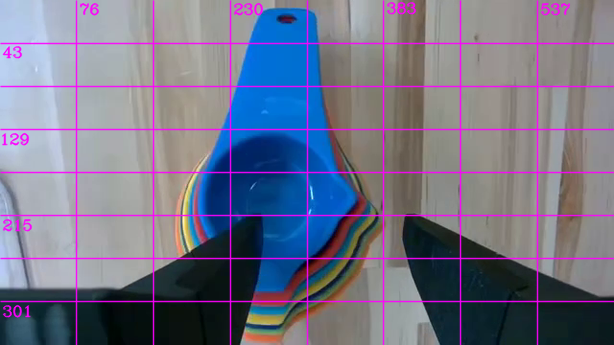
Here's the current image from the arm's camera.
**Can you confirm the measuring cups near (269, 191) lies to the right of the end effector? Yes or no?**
No

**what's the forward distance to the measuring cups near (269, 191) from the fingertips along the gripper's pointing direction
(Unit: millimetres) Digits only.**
17

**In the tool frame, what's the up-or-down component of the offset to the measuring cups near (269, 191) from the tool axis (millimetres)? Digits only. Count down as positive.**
-7

